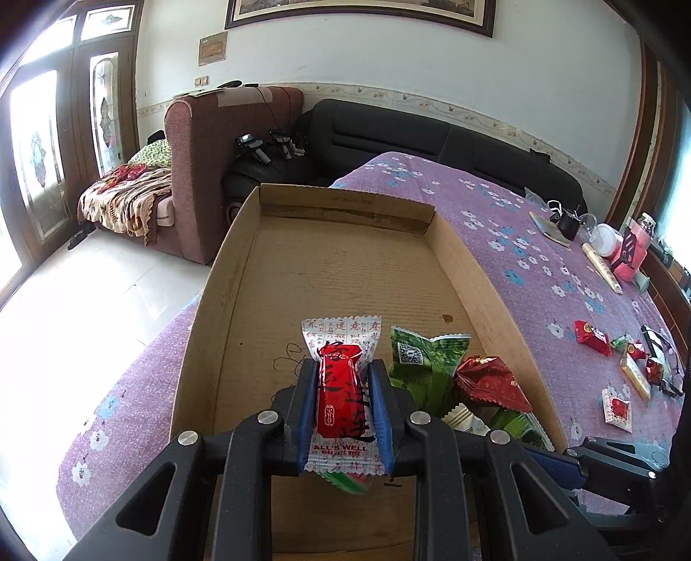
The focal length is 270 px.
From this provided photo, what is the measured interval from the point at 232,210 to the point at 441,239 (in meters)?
1.202

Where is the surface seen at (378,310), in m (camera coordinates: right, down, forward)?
(0.028, 0.010, 0.200)

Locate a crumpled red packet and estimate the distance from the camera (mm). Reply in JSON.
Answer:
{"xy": [492, 380], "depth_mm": 124}

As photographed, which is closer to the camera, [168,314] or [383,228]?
[383,228]

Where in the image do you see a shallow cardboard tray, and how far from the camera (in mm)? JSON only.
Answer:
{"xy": [242, 276], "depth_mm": 202}

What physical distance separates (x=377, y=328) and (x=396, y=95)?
5.759 ft

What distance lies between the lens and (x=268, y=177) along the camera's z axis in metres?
1.093

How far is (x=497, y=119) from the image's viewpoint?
1.151m

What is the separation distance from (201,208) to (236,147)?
34.7 centimetres

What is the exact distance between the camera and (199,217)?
1.104 metres

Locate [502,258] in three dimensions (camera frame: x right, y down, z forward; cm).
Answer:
(21.4, -5.3, 30.5)

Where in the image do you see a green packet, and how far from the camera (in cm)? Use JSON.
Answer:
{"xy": [415, 358], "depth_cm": 12.6}

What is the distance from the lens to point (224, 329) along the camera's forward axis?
16.0 cm

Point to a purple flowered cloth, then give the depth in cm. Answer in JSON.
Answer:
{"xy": [497, 242], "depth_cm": 33.3}

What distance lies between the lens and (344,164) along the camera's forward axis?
53.49 inches

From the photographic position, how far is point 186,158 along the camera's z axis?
0.888 m

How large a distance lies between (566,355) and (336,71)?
190.0 centimetres

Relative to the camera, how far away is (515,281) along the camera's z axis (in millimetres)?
274

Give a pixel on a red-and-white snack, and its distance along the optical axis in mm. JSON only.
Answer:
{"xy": [341, 389], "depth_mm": 102}

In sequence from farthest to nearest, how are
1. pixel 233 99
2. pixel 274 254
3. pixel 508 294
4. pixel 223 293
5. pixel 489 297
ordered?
pixel 233 99 → pixel 508 294 → pixel 274 254 → pixel 489 297 → pixel 223 293

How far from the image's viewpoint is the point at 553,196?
1114mm

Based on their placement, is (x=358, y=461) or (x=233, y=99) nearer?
(x=358, y=461)
